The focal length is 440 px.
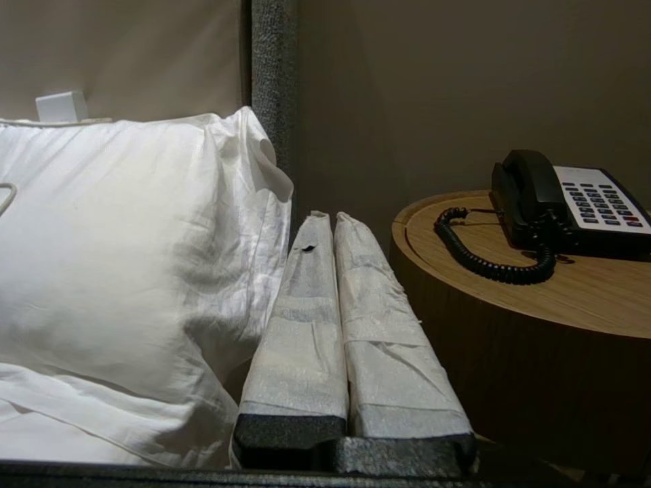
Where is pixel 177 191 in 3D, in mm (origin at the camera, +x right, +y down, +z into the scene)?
(-152, -54, 443)

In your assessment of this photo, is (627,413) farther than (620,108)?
No

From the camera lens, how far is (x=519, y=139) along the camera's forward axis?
2.656 ft

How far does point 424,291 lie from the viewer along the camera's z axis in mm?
480

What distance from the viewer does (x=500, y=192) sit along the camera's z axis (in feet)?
2.088

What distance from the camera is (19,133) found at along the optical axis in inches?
20.65

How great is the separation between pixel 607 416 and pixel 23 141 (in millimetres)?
687

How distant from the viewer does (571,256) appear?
52.9cm

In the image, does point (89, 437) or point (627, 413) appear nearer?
point (89, 437)

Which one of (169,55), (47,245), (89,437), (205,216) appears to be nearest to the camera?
(89,437)

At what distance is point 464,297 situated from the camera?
0.436 m

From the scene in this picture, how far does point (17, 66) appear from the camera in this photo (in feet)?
1.976

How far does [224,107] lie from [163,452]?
1.535ft

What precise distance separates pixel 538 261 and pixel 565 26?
0.455 metres

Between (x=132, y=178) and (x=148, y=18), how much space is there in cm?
26.8

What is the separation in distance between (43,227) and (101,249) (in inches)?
2.82

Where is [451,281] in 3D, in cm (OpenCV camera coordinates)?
(12.7, 3.8, 45.6)

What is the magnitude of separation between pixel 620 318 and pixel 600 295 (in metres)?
0.045

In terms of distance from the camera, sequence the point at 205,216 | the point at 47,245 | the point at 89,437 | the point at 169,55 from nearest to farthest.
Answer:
the point at 89,437 → the point at 47,245 → the point at 205,216 → the point at 169,55

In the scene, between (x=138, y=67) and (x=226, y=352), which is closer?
(x=226, y=352)

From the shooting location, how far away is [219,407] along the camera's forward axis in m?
0.359

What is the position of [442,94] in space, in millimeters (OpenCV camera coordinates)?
(201, -259, 783)

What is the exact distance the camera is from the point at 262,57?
0.545 metres
